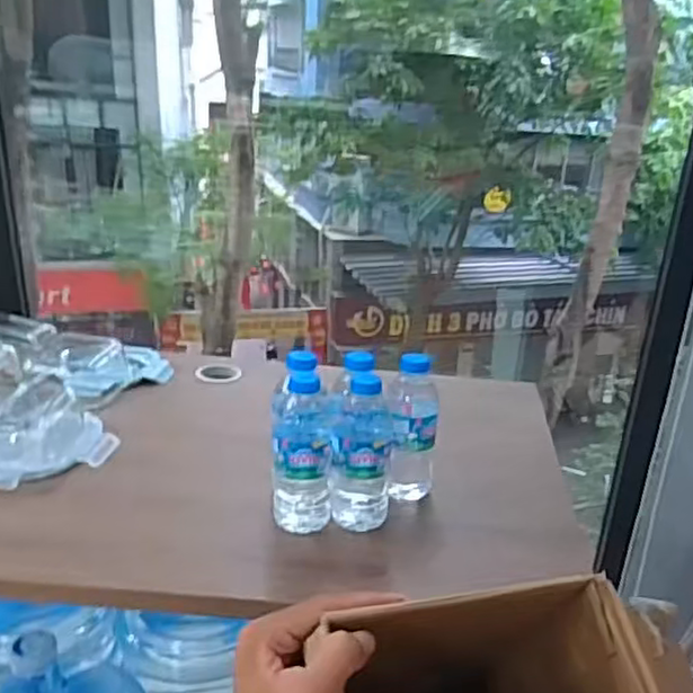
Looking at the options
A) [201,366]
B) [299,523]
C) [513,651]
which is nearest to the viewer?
[513,651]

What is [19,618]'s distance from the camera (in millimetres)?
1215

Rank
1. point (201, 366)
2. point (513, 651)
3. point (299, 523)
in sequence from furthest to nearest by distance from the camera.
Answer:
point (201, 366)
point (299, 523)
point (513, 651)

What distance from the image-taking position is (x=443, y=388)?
1.032 m

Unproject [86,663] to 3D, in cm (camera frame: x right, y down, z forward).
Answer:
(-42.0, 51.4, 120.9)

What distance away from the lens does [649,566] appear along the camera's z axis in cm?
134.3

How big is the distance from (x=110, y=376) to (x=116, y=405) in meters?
0.057

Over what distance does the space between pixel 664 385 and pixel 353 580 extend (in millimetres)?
819

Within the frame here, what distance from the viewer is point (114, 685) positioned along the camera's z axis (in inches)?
40.87

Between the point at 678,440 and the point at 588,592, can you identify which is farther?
the point at 678,440

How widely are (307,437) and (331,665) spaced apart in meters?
0.395

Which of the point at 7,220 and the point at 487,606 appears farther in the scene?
the point at 7,220

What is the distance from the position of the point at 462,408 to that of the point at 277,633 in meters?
0.679

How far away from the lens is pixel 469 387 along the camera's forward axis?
103.5 centimetres

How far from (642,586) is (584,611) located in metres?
1.061

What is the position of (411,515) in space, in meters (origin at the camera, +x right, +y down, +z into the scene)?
(0.073, 0.189, 0.818)

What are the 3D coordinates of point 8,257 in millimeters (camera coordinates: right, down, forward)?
(-566, -144, 1346)

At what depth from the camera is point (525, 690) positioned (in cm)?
50.6

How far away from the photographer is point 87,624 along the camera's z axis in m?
1.225

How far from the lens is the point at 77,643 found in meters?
1.211

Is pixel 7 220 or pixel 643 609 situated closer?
pixel 643 609

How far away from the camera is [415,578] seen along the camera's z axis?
0.722m

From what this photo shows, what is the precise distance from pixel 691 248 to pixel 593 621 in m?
0.952
